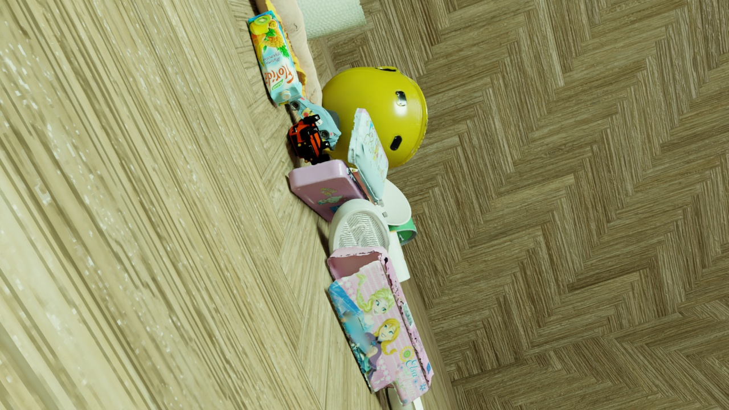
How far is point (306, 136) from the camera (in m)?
0.694
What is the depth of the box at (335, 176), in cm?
71.1
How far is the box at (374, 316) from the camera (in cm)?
68.7
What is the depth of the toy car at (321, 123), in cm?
80.3
